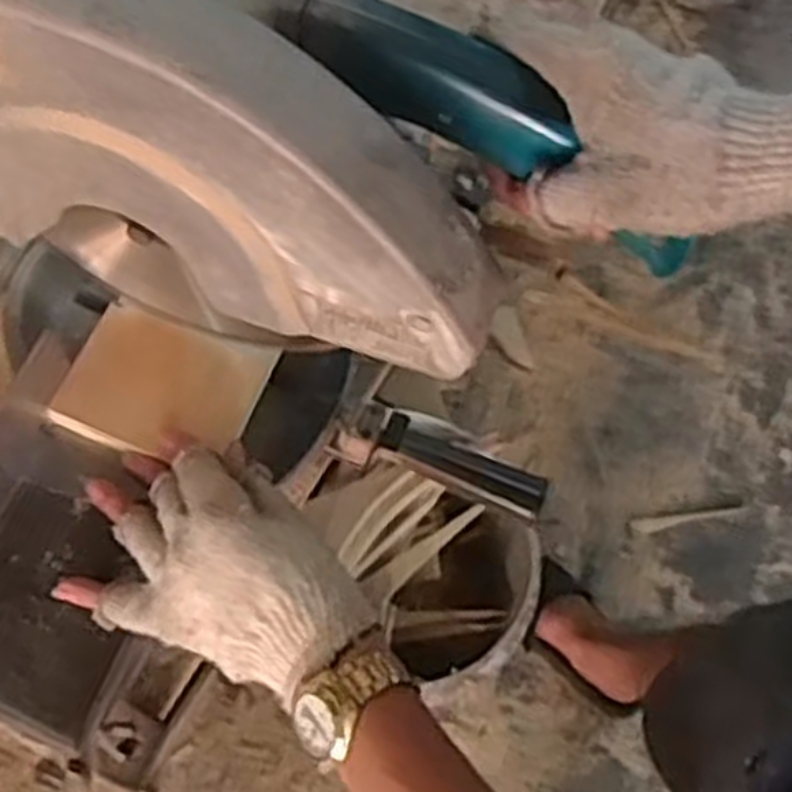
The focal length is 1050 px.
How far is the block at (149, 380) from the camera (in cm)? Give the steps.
Edges: (71, 363), (251, 417)
Real size: about 10.9 cm
Size in pixels = sqrt((251 - 71)^2 + (417 - 363)^2) = 188 px
Depth = focal length * real size / size in pixels = 1050 * 10.9 / 188 = 60.9 cm
